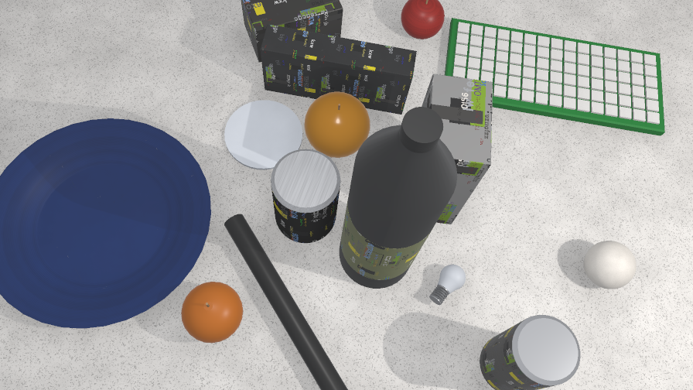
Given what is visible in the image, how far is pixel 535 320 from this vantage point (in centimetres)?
56.9

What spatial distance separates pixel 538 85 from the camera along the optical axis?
803 mm

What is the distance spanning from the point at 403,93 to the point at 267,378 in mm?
377

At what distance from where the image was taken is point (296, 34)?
72.0 cm

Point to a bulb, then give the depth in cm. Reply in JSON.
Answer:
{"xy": [448, 282], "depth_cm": 67.8}

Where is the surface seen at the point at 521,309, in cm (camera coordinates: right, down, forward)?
(20.7, 13.5, 69.8)

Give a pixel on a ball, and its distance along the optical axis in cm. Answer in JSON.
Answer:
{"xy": [609, 265], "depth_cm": 67.1}

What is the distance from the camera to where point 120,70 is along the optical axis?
78.9 cm

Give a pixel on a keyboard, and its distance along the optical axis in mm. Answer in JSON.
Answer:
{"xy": [560, 76], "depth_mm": 811}

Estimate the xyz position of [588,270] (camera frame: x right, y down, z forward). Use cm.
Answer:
(28.3, 8.8, 69.0)

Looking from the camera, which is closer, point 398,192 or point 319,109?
point 398,192

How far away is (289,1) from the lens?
0.767 m

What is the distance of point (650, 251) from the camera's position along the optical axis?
73.7 cm

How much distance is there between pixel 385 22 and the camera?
0.848 meters

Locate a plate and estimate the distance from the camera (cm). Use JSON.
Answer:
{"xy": [100, 223], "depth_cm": 70.1}

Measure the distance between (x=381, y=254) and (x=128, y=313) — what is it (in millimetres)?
290

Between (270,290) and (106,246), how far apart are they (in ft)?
0.664

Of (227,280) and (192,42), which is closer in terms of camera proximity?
(227,280)

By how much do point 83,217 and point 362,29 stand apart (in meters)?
0.446

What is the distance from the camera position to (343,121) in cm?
69.7

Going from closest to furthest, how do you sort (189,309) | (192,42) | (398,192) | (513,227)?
1. (398,192)
2. (189,309)
3. (513,227)
4. (192,42)
